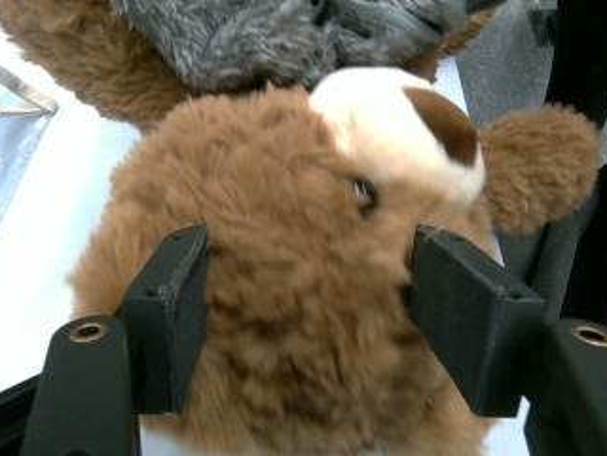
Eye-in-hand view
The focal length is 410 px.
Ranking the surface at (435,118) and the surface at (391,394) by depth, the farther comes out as the surface at (435,118).
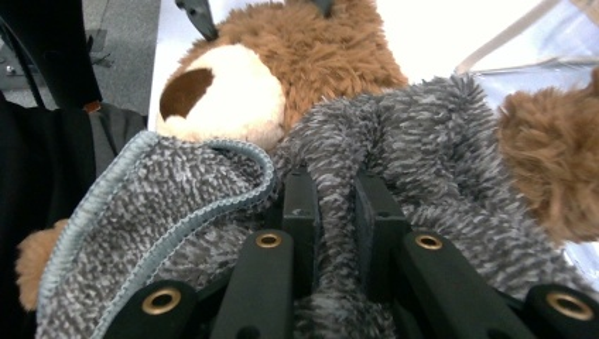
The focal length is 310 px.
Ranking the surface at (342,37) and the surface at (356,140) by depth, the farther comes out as the surface at (342,37).
